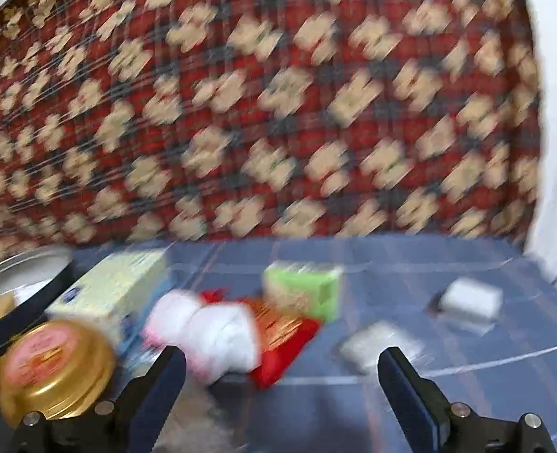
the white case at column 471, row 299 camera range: 9.0 inches
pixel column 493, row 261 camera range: 13.8 inches
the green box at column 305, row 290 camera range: 9.7 inches
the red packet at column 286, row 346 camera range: 8.0 inches
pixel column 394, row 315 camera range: 10.2 inches
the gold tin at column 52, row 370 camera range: 5.2 inches
